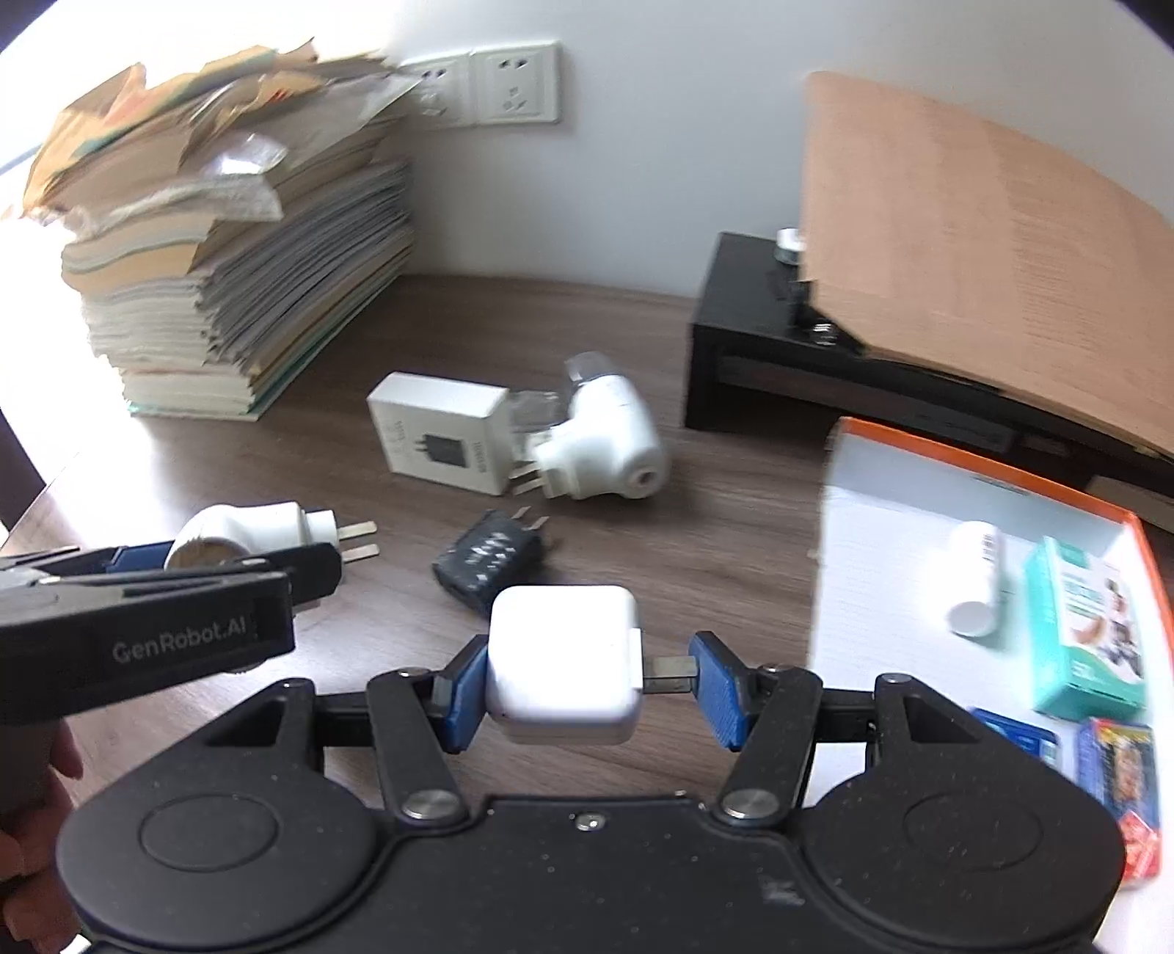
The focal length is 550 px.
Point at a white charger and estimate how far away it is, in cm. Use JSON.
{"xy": [564, 680], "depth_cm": 11.9}
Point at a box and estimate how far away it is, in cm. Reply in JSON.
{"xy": [446, 432], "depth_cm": 27.8}
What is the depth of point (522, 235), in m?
0.495
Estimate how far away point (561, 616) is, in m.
0.129
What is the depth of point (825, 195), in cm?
28.5
